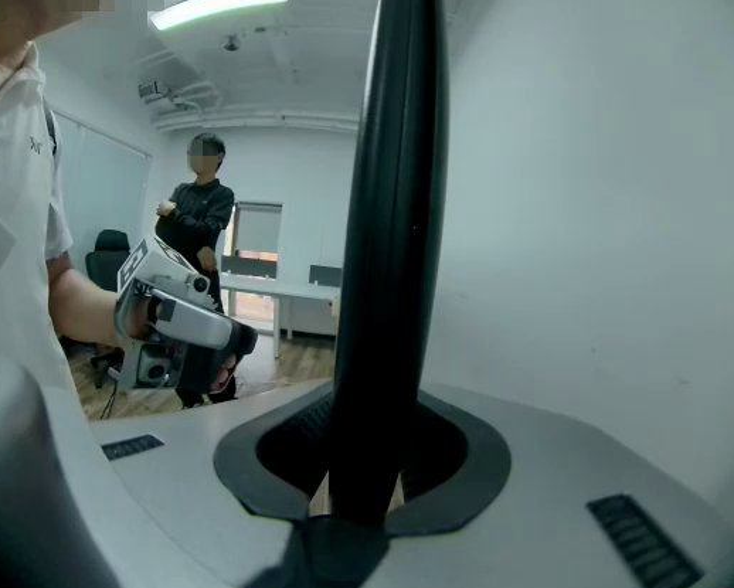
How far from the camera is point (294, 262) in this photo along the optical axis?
8.700ft

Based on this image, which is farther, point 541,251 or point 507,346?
point 507,346

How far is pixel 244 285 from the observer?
6.659ft

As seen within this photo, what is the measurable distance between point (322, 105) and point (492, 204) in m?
2.672

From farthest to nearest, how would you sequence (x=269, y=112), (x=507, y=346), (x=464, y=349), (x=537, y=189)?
(x=269, y=112), (x=464, y=349), (x=507, y=346), (x=537, y=189)

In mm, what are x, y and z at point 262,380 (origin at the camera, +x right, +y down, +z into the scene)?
(-1014, 861, 1939)

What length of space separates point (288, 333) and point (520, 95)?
10.176 feet

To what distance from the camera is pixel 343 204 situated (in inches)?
100.06

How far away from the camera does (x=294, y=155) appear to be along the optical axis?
237.7 cm

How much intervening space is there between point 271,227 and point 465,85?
256.0 centimetres

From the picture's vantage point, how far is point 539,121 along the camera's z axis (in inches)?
19.45

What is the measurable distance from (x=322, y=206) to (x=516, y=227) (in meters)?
2.340

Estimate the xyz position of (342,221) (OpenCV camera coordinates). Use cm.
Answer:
(-31.8, -90.9, 258.4)

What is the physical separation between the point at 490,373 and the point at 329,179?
2.648m

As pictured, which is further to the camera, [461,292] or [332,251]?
[332,251]

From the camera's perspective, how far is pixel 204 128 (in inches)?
84.72

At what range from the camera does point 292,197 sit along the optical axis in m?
2.496

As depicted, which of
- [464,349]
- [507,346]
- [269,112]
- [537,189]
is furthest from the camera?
[269,112]

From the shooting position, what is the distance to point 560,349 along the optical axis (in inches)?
18.90

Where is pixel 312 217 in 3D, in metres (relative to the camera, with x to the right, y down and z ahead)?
(-0.700, -0.963, 2.557)

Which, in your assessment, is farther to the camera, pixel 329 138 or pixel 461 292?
pixel 329 138

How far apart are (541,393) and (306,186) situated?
2.894 meters

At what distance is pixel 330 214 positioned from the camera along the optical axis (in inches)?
100.78
